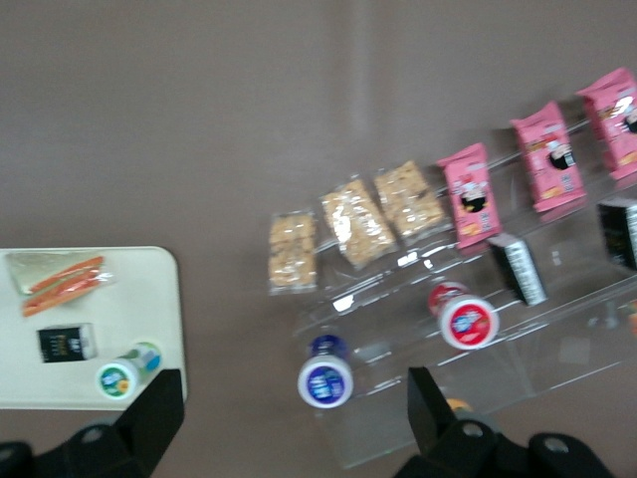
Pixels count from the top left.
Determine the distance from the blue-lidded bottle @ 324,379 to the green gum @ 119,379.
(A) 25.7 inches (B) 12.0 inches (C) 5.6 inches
B
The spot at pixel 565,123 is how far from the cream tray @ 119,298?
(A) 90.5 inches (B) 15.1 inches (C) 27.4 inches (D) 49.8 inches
C
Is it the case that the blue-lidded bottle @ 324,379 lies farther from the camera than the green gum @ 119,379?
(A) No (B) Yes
A
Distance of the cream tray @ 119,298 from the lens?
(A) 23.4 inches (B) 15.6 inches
A
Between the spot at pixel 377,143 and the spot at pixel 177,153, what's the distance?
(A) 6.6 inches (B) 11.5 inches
B
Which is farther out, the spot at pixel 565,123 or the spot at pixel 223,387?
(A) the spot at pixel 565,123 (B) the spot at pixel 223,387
B
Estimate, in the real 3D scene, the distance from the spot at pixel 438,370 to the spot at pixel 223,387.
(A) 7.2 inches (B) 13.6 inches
B
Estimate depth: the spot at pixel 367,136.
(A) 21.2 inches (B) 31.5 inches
A
